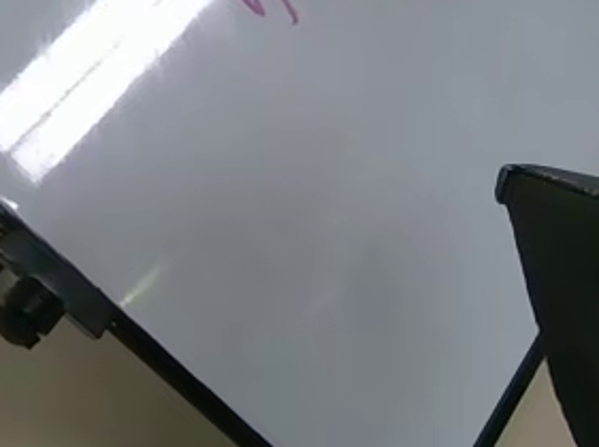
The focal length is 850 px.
i need the depth for the surface at (x=233, y=407)
7.1 inches
Check whether the distance from the camera to the surface at (x=297, y=345) exceeds 4 inches.
yes
How far away from the viewer does the surface at (x=557, y=243) sit?
3.9 inches
So how far away from us is the surface at (x=273, y=62) in this picture?
7.8 inches
What's the z-distance of the surface at (x=241, y=269) from the camera?
7.3 inches
Along the viewing direction, how far away is the surface at (x=329, y=267)?
7.6 inches
i need the depth for the surface at (x=350, y=150)
8.0 inches
Length of the straight line joining the surface at (x=329, y=267) and the surface at (x=557, y=243)?
3.9 inches
